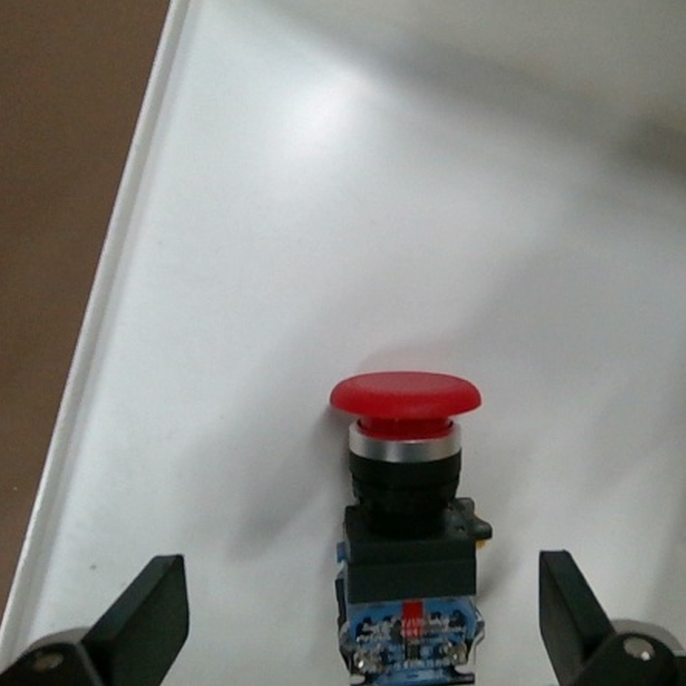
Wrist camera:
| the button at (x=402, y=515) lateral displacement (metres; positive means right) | 0.011 |
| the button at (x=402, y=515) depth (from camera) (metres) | 0.145 |
